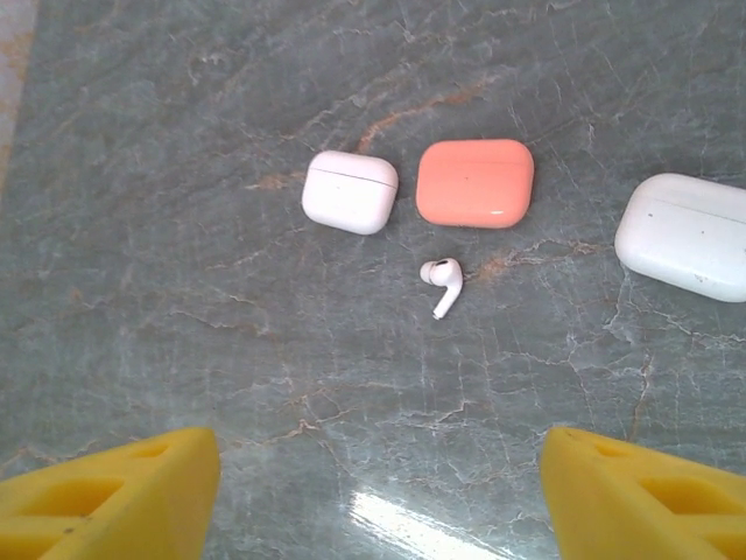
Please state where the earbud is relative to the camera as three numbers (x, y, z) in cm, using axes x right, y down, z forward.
[3.2, -0.1, 24.1]
